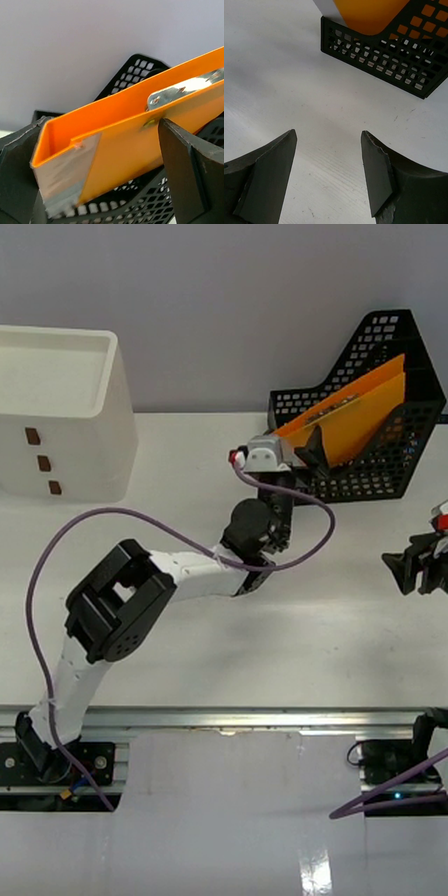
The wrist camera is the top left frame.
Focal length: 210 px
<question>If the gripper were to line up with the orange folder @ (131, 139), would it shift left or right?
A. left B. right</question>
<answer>B</answer>
